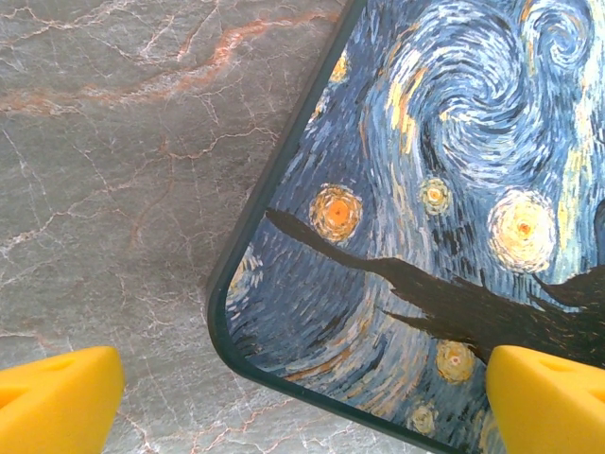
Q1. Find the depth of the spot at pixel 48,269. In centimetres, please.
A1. 13.3 cm

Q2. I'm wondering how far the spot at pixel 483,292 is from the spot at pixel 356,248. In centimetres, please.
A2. 3.6 cm

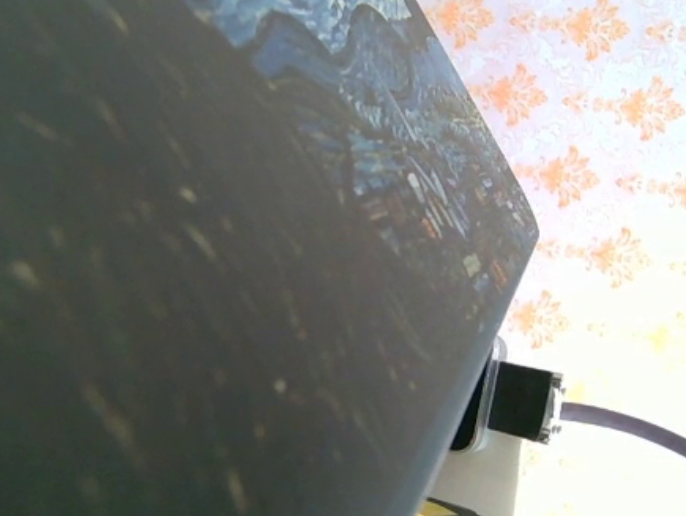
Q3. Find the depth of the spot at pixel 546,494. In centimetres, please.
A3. 65.3 cm

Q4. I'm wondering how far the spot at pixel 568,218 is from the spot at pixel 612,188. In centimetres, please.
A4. 4.9 cm

